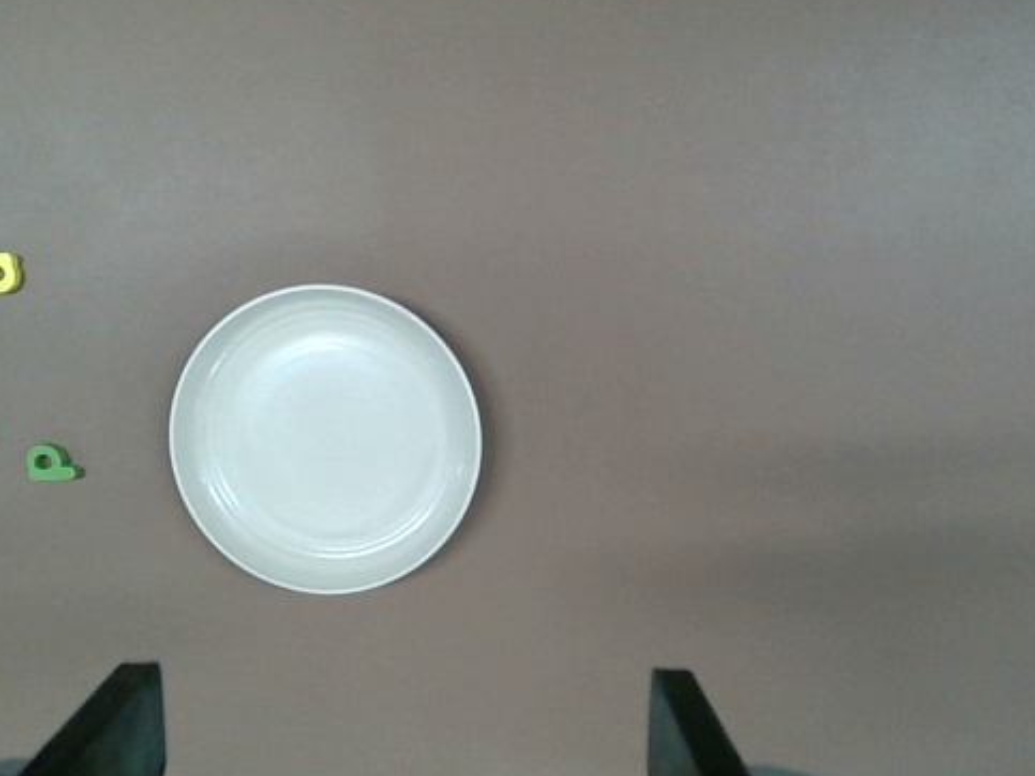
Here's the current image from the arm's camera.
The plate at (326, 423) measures 0.197 meters across.
